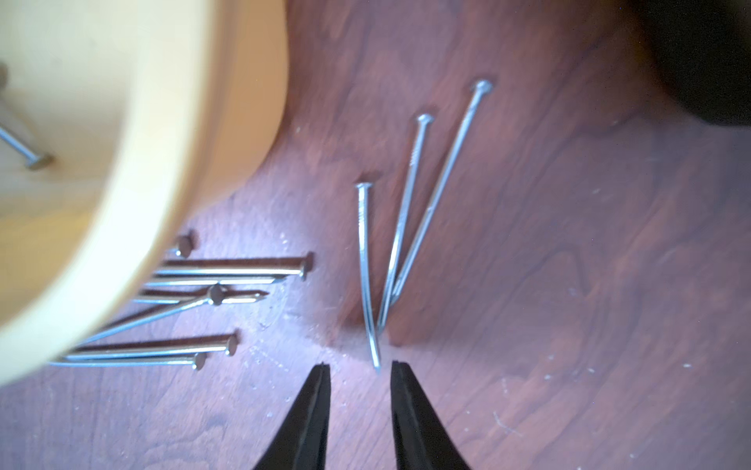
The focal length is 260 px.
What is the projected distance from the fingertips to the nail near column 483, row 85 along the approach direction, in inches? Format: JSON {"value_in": 1.0}
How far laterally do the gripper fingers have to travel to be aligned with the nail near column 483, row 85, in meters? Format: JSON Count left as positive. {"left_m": -0.036}
